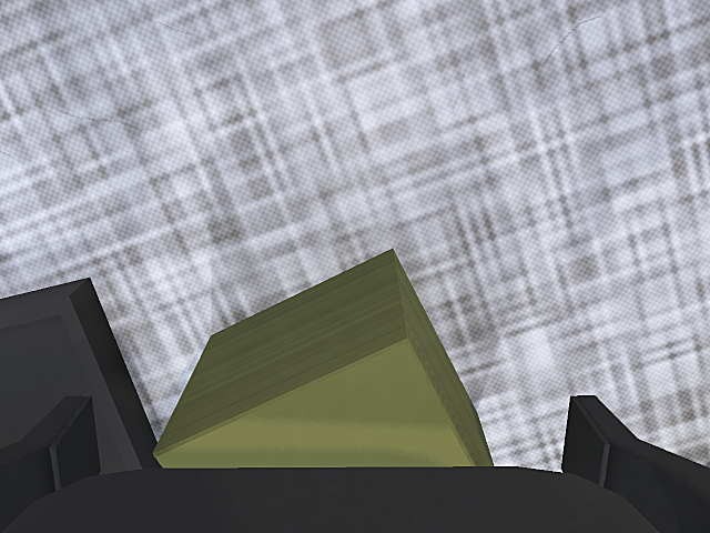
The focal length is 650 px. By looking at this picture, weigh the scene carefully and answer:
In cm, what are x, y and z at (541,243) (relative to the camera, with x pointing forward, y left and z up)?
(16.8, -4.8, 0.6)

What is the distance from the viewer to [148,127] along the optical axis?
15.8 cm

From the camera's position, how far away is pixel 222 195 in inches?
6.45

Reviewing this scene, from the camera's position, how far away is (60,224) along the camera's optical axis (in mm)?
167

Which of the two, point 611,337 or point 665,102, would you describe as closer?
point 665,102

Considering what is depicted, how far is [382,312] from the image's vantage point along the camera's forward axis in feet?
0.437

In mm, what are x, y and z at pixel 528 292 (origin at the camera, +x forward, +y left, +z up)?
(172, -46, -7)

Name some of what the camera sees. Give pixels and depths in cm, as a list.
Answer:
- tray (59,372): 17.7 cm
- block (328,385): 12.0 cm

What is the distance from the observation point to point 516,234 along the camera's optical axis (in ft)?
0.547

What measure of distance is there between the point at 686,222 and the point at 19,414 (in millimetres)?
186

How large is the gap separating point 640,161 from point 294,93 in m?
0.086

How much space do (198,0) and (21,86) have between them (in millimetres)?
47

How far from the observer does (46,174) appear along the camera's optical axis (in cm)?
16.2

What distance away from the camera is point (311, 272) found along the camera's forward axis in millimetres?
170

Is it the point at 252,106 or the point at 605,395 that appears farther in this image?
the point at 605,395

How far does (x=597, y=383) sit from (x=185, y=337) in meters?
0.114

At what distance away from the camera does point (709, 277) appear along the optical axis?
0.559ft
